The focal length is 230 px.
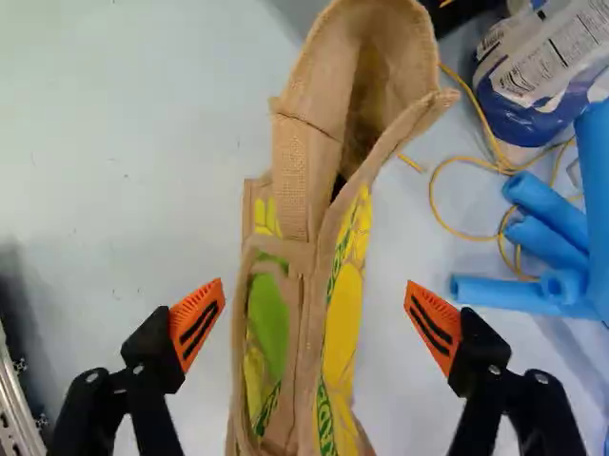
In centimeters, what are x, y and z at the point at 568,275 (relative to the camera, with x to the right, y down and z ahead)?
(40.0, 6.1, 34.6)

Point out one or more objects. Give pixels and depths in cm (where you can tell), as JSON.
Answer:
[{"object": "thin yellow cord", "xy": [432, 203]}, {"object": "plastic package", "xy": [539, 82], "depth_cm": 35.2}, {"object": "bag", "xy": [343, 317], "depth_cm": 31.4}]

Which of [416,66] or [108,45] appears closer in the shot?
[416,66]

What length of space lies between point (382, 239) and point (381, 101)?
0.314m

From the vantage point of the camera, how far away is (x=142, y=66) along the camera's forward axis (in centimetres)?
39.4

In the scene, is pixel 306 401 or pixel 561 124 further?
pixel 561 124

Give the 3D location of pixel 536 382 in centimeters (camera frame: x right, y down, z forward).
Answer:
(9.8, 6.4, 9.7)

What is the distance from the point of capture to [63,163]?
1.244ft

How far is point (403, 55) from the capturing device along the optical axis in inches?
5.92

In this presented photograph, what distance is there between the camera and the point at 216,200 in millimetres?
414

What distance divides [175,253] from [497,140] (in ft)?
2.166

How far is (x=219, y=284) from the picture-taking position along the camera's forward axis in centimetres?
17.3

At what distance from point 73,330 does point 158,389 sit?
0.465m

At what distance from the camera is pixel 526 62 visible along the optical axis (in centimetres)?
34.6

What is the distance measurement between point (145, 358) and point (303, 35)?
55.4cm

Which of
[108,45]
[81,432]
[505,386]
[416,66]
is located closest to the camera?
[81,432]

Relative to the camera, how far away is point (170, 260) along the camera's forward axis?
40.5cm

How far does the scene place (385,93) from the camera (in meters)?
0.171
